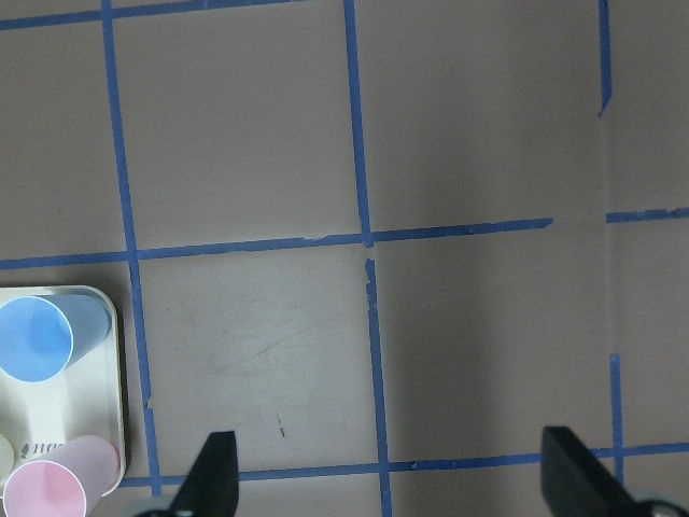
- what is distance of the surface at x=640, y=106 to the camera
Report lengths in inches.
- Looks like 19.2 inches.
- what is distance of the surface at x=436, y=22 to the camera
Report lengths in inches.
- Looks like 19.2 inches.
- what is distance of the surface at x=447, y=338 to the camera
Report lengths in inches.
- Looks like 20.1 inches.
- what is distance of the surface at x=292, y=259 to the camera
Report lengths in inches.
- Looks like 20.0 inches.
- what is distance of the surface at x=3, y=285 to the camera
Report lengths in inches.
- Looks like 20.6 inches.
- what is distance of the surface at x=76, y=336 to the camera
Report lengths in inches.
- Looks like 17.9 inches.
